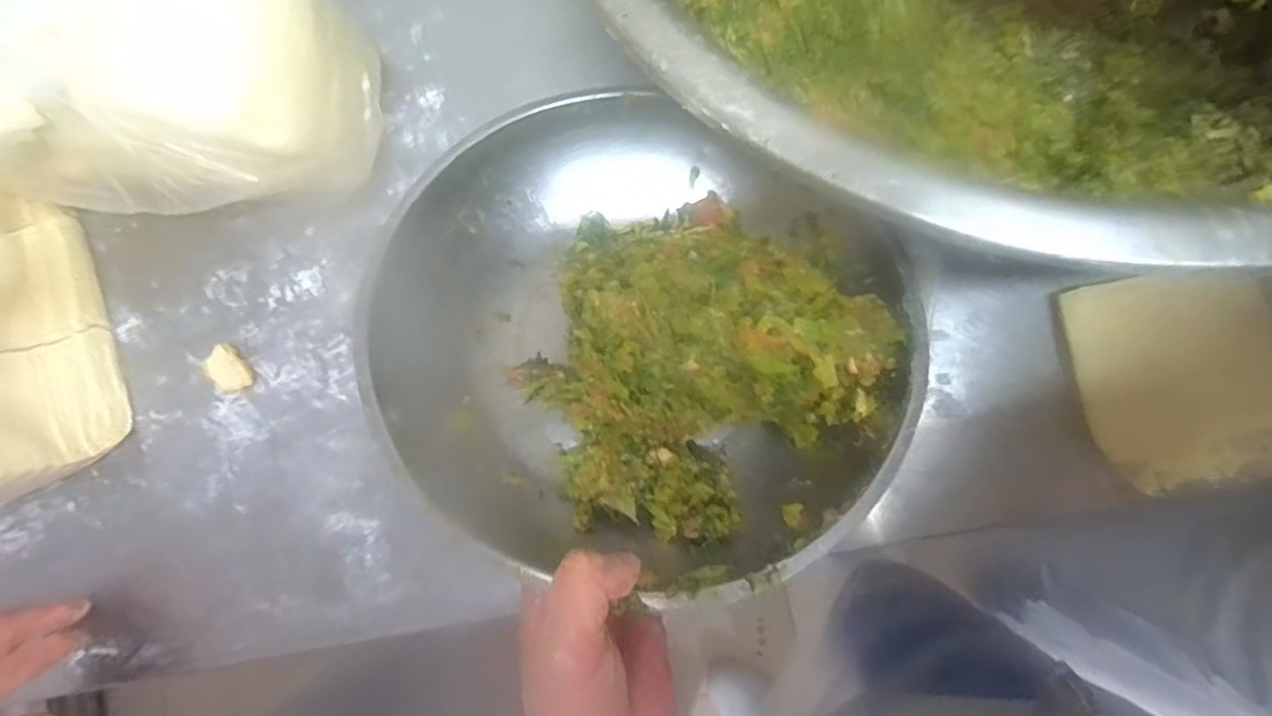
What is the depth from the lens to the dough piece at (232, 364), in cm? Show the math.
Opposite edges: (215, 345), (248, 387)
Actual size across the view: about 3.8 cm
Size in the image = sqrt((248 - 215)^2 + (387 - 345)^2) = 53 px
Focal length: about 680 px
Depth = focal length * actual size / size in the image = 680 * 3.8 / 53 = 48.8 cm
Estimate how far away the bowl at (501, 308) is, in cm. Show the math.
Opposite edges: (354, 348), (929, 348)
Actual size across the view: about 26.8 cm
Size in the image = 929 - 354 = 575 px
Depth = focal length * actual size / size in the image = 680 * 26.8 / 575 = 31.7 cm
